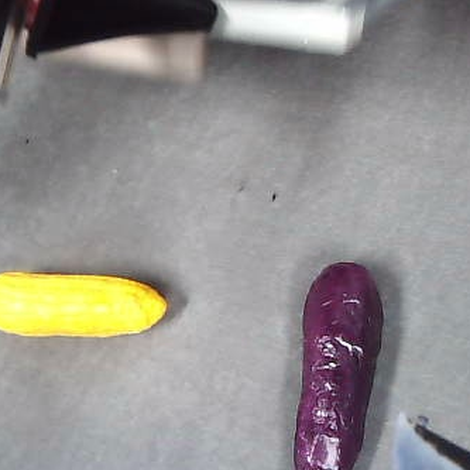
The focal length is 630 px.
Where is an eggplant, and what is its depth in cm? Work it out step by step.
Position in the image: (336, 401)
Edge pixels: (297, 415), (364, 421)
Size in pixels = sqrt((364 - 297)^2 + (421 - 415)^2) = 67 px
Actual size ≈ 3.5 cm
Distance from the camera = focal length * actual size / size in pixels = 630 * 3.5 / 67 = 32.9 cm
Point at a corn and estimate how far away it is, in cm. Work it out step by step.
Position in the image: (72, 305)
Edge pixels: (73, 336), (76, 273)
Size in pixels = sqrt((76 - 73)^2 + (336 - 273)^2) = 63 px
Actual size ≈ 4.0 cm
Distance from the camera = focal length * actual size / size in pixels = 630 * 4.0 / 63 = 40.0 cm
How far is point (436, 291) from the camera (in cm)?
36.2
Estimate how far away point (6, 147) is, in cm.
51.4
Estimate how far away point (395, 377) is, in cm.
35.8
